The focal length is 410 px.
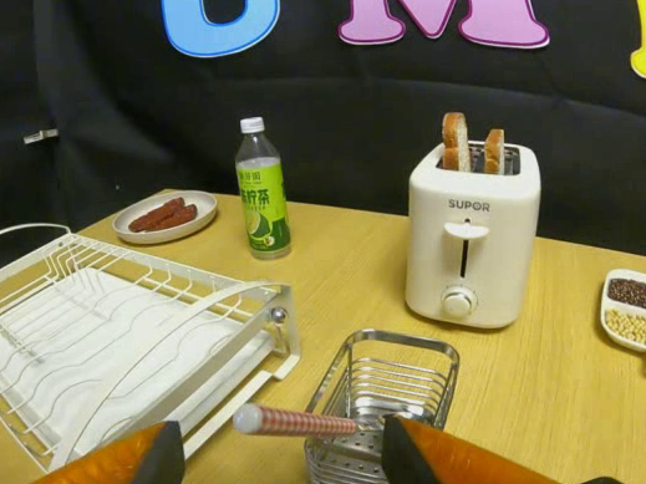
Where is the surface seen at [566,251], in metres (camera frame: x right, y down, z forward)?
(0.348, 0.010, 0.506)

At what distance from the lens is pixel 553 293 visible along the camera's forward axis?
42.0 centimetres

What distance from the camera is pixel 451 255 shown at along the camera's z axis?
346 mm

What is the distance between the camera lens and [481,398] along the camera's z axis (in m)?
0.29

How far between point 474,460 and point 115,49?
3.344ft

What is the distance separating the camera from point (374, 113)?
65.2 centimetres

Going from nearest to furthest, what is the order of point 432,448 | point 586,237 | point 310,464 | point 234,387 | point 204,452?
1. point 432,448
2. point 310,464
3. point 204,452
4. point 234,387
5. point 586,237

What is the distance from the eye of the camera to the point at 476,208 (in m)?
0.32

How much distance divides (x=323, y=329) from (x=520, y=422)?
0.22 metres

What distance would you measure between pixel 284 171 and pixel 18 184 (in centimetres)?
70.7

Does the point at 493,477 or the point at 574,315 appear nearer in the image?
the point at 493,477

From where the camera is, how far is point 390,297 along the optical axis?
1.439ft

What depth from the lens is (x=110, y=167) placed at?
2.995 feet

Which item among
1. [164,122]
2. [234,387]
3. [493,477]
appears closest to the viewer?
[493,477]

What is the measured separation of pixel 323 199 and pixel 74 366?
1.786ft

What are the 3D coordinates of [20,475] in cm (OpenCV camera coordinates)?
(-23.9, 21.4, 20.4)

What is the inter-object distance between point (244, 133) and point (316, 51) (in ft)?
0.97

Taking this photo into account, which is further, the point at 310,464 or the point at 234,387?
the point at 234,387

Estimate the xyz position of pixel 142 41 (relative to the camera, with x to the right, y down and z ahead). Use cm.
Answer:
(-37.4, -50.9, 72.1)

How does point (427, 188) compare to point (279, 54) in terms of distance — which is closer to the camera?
point (427, 188)

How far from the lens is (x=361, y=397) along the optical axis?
27.3cm

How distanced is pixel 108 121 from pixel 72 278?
556mm

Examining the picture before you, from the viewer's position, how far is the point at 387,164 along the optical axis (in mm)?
687
